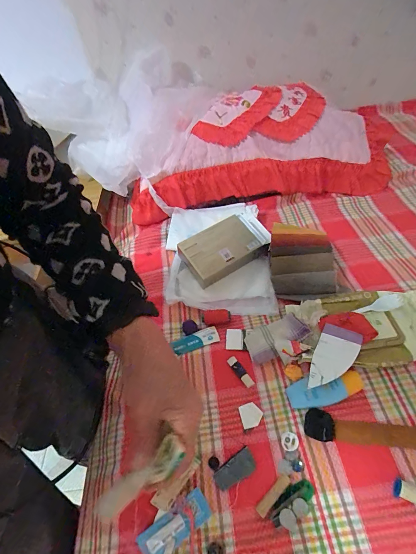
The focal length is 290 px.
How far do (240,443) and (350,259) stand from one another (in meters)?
0.44

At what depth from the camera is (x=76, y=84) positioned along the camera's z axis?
2.495ft

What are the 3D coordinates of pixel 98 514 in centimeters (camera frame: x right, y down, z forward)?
(-15.3, 33.3, 40.2)

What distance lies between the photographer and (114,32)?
2.580ft

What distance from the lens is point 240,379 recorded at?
0.46 metres

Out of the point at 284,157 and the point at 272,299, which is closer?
the point at 272,299

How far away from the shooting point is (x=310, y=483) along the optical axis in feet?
1.20

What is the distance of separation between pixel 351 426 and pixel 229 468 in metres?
0.18

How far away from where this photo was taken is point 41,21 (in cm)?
76.6

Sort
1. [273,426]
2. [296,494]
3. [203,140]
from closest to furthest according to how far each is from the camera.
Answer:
[296,494]
[273,426]
[203,140]

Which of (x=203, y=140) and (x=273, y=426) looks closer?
(x=273, y=426)

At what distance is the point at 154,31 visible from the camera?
875 mm

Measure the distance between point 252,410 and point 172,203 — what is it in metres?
0.49

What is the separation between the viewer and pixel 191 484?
38.0 cm

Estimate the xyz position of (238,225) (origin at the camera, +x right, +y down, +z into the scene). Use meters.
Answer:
(0.067, -0.113, 0.627)

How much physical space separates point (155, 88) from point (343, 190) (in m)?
0.56

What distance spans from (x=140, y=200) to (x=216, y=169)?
20.2 cm

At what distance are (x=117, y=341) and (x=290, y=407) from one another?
0.29 metres

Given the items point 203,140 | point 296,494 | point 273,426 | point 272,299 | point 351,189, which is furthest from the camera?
point 351,189

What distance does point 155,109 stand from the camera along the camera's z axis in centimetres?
71.2

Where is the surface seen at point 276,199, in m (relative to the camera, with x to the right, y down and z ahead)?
(0.178, -0.203, 0.748)

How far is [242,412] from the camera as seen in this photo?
432 mm

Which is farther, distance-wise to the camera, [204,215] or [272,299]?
[204,215]
